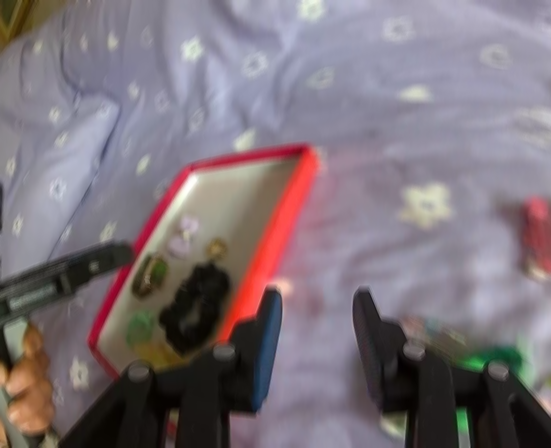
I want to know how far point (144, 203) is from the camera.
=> 44.0 cm
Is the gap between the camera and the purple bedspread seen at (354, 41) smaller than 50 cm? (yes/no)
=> yes
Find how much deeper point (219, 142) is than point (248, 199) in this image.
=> 11.6 cm
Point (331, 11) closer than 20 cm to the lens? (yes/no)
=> no
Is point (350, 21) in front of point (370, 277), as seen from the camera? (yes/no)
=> no
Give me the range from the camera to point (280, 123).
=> 38.0 cm
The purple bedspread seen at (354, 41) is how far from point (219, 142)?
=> 26.1 cm
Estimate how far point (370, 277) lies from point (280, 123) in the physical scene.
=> 26.2 cm
